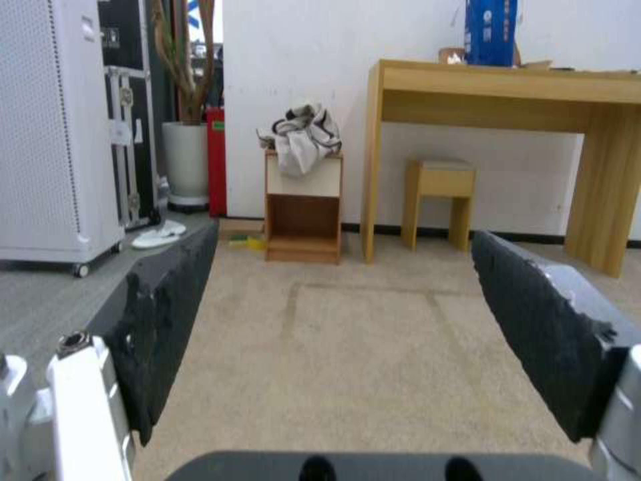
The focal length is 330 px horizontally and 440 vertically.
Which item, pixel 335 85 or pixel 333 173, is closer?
pixel 333 173

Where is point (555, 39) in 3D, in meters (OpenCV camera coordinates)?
(1.433, -0.912, 1.964)

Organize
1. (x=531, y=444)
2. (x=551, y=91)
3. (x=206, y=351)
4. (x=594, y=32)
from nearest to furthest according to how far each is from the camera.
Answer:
(x=531, y=444)
(x=206, y=351)
(x=551, y=91)
(x=594, y=32)

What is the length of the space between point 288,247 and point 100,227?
91.8 cm

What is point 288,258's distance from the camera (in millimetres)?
1743

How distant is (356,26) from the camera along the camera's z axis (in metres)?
1.976

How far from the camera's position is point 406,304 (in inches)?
55.70

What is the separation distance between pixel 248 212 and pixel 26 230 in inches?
45.25

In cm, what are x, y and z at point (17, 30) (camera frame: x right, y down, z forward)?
(-119.1, -61.1, 126.2)

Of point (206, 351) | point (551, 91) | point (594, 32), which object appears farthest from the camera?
point (594, 32)

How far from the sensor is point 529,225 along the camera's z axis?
7.134 ft

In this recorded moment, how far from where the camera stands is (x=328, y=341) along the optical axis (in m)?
1.157

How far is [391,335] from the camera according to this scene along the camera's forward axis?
121.5 cm

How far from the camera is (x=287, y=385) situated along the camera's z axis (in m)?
0.966

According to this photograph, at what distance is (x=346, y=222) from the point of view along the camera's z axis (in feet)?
7.234

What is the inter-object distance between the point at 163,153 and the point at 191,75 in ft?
1.657

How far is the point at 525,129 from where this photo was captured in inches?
77.37

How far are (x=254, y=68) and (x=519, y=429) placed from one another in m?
1.934

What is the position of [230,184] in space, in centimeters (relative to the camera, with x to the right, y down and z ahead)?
(-61.1, -27.4, 220.1)

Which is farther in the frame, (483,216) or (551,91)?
(483,216)

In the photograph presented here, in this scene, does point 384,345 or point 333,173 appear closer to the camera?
point 384,345

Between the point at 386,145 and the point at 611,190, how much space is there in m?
1.245

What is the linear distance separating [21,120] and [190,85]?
48.24 inches
